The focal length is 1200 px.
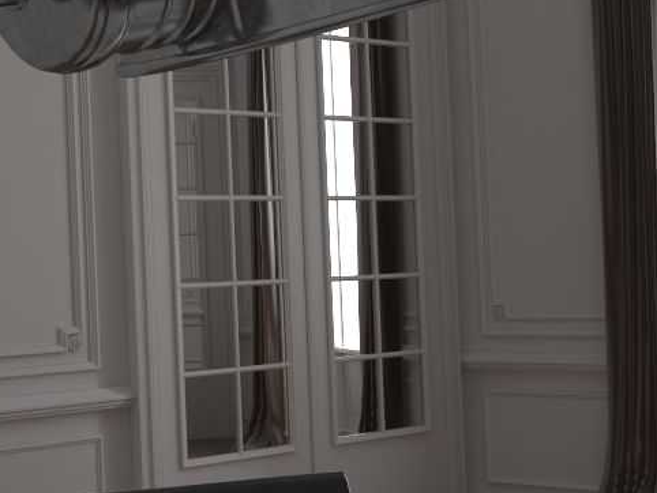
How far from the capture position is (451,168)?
17.5ft

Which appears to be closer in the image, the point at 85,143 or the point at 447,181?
the point at 85,143

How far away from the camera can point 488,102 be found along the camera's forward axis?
5.31 metres

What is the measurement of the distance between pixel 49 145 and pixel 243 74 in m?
0.84

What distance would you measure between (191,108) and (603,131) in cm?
165

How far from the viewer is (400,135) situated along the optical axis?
5192 millimetres

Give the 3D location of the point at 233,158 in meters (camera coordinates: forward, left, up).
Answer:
(4.70, 0.37, 0.34)

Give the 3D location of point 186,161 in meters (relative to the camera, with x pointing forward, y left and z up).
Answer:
(4.58, 0.54, 0.32)

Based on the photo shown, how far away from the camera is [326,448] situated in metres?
4.90

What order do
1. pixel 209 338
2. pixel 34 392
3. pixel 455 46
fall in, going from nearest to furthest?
pixel 34 392 → pixel 209 338 → pixel 455 46

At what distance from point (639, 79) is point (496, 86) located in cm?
73

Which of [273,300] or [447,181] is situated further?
[447,181]

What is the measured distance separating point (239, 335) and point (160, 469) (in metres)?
0.60

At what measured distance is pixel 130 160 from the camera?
14.5 feet

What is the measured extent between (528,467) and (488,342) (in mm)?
570

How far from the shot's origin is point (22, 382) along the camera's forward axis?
4.23 m

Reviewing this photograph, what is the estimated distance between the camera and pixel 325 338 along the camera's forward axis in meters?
4.92

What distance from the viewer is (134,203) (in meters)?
4.42

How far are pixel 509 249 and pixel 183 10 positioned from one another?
4920 mm

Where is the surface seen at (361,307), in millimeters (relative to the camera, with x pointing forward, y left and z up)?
(5039, -140, -254)

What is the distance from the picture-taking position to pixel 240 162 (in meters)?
4.72

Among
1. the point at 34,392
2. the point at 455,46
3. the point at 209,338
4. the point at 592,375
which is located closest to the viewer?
the point at 34,392

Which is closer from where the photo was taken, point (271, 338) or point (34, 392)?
point (34, 392)
